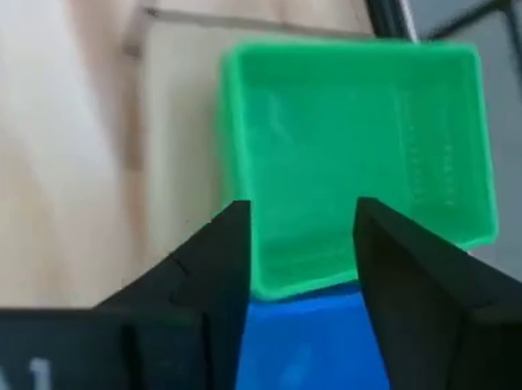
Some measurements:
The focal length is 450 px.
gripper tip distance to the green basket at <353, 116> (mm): 211
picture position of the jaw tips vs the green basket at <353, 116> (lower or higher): lower
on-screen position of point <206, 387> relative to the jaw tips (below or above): below
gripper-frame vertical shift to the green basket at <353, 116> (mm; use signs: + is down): 37
